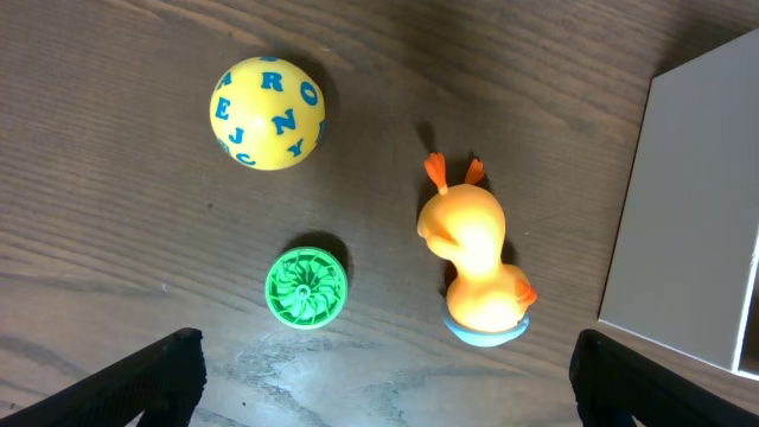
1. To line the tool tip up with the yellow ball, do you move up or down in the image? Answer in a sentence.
In image space, the end effector points at the yellow ball after moving up.
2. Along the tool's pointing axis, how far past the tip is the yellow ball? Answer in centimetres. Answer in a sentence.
To be level with the yellow ball, the gripper must still advance 13.7 cm.
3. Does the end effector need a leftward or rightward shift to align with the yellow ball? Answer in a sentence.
Horizontally, the yellow ball is offset from the gripper to the left.
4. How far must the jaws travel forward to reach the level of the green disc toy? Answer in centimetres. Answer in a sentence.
For the fingertips to be even with the green disc toy, the arm must advance 12.7 cm.
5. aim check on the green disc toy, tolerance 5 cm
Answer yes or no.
No.
